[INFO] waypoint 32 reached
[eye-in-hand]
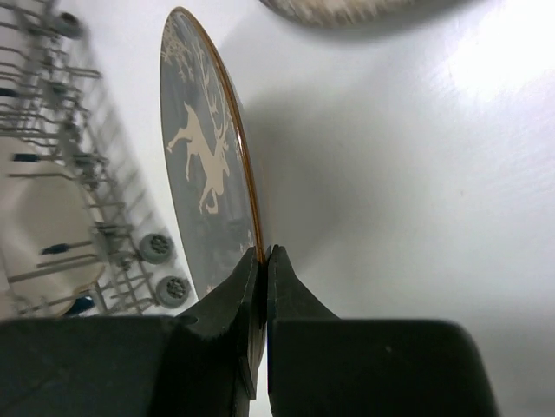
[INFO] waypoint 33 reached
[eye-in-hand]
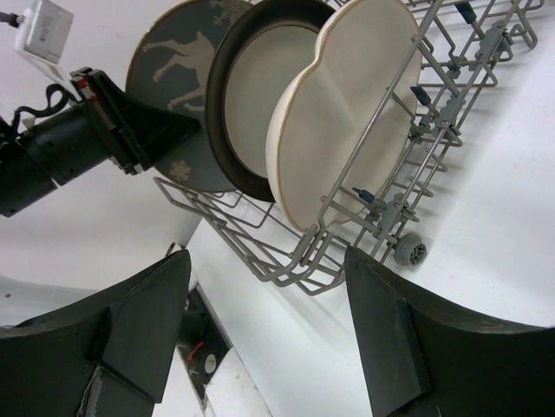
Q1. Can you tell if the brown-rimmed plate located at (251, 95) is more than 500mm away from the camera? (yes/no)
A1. no

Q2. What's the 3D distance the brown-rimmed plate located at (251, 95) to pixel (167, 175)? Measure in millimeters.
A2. around 135mm

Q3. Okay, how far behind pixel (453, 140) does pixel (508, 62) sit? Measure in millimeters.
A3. around 53mm

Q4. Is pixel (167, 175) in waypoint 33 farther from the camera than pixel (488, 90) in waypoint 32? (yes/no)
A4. yes

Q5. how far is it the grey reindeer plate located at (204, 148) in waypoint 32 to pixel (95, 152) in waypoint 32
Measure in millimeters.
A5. around 371mm

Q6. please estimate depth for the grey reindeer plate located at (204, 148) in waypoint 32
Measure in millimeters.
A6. around 179mm

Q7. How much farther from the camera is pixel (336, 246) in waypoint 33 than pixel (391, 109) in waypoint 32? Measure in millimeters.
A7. 233mm

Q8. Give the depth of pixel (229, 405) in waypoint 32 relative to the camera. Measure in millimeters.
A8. around 63mm

